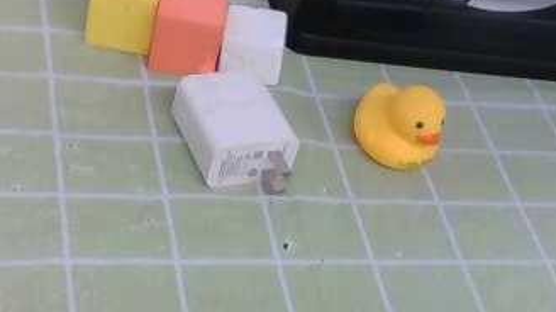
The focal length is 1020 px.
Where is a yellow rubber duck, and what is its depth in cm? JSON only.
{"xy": [395, 121], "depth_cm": 52.5}
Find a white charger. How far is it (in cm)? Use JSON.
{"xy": [241, 141], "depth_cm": 48.2}
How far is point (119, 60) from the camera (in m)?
0.540
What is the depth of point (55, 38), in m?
0.539
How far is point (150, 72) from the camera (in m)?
0.539
